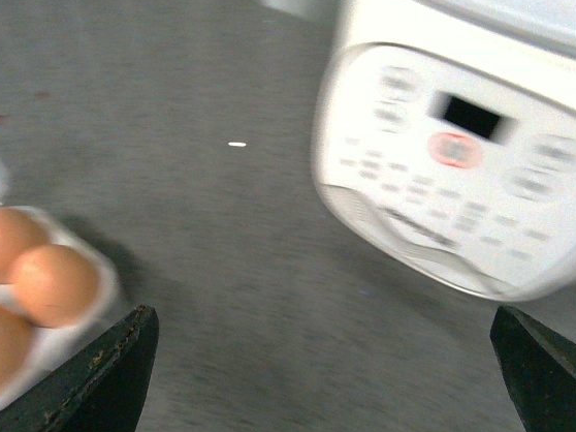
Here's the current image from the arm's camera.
- From the gripper's perspective, how far above or below its aim is the white kitchen appliance?
- up by 0.005 metres
- Is the white kitchen appliance left or right of the robot hand?
[A] left
[B] right
- B
